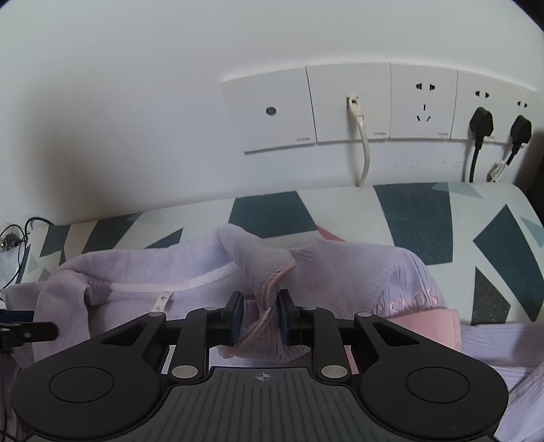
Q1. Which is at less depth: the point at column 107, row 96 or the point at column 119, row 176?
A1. The point at column 107, row 96

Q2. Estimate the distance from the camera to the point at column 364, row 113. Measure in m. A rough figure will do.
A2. 0.20 m

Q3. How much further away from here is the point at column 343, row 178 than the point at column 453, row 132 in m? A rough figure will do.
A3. 0.08 m

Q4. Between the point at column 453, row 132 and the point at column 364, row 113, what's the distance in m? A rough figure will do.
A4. 0.09 m

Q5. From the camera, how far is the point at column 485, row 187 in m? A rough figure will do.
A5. 0.22 m

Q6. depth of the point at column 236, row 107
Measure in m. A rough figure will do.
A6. 0.22 m

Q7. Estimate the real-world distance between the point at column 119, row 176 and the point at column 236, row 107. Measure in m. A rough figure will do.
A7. 0.20 m

